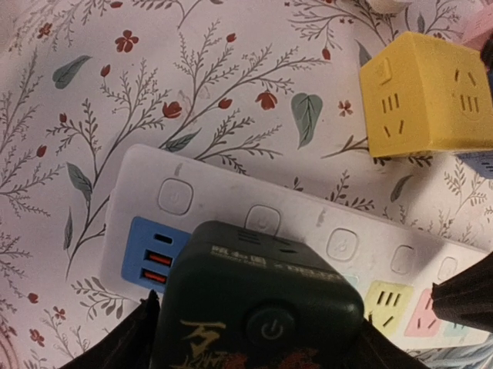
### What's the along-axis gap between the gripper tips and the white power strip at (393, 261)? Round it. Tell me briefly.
Looks like 1 inch.

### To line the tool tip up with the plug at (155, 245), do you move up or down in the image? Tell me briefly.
Up, toward the plug at (155, 245).

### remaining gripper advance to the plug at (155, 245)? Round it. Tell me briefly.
About 1 inch along the axis.

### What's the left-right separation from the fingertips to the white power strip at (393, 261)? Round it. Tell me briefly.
About 3 inches right, I think.

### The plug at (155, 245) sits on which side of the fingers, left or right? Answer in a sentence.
For the plug at (155, 245), it's left.

